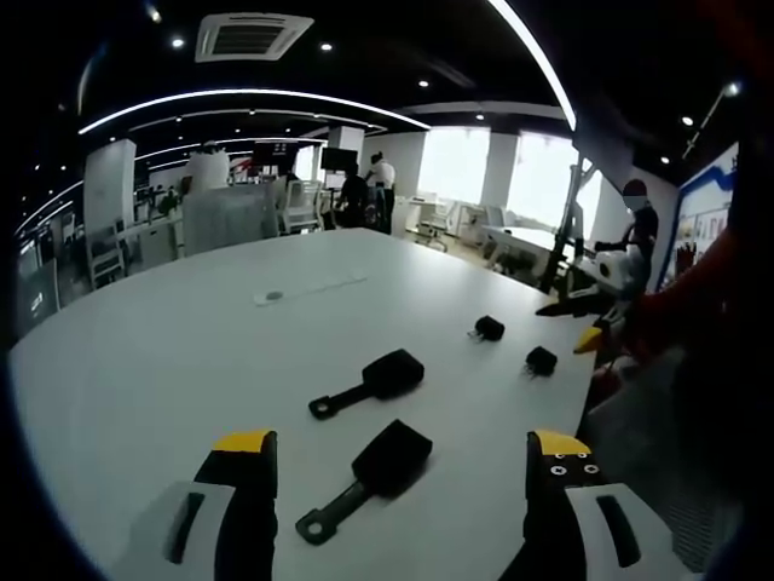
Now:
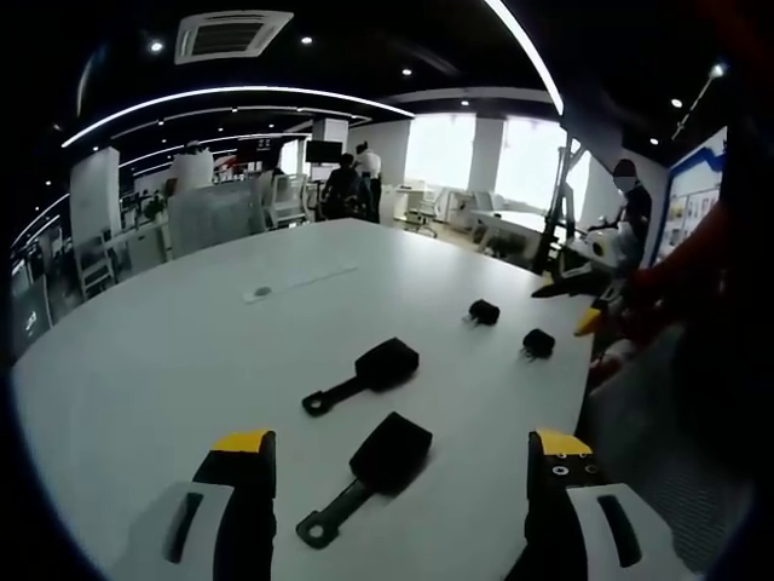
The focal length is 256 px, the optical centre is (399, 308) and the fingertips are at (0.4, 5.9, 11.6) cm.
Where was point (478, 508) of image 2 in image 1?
[474, 514]
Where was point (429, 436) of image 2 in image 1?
[430, 443]
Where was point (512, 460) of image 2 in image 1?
[509, 470]
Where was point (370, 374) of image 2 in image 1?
[376, 382]
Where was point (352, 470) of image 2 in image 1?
[354, 472]
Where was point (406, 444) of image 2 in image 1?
[407, 450]
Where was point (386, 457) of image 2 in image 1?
[387, 461]
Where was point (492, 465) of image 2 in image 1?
[490, 474]
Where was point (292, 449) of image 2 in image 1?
[294, 450]
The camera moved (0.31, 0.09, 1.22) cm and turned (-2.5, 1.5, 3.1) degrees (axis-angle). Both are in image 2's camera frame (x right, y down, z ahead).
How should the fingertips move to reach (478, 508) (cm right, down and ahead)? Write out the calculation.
Same point in image 1: (474, 514)
Lens distortion: too large to triangulate
Depth by eye ≈ 17.7 cm
Right of the camera ≈ 7.4 cm
Down from the camera ≈ 18.8 cm
From the fingertips = (right, down, depth) - fingertips = (7.4, 18.8, 17.7) - (0.4, 5.9, 11.6) = (7.0, 12.9, 6.1) cm
Is that point where the fingertips would close? no
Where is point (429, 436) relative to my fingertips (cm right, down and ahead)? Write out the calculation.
Same point in image 1: (430, 443)
Lens distortion: small
With the camera's turn undone = (430, 443) rotated by (2.5, -1.5, -3.1) degrees = (429, 427)
Parallax in y = 427 - 436 = -9 px, too small to triangulate
Depth by eye ≈ 22.5 cm
Right of the camera ≈ 3.0 cm
Down from the camera ≈ 12.4 cm
From the fingertips = (right, down, depth) - fingertips = (3.0, 12.4, 22.5) - (0.4, 5.9, 11.6) = (2.6, 6.5, 10.9) cm
Is that point where the fingertips would close? no
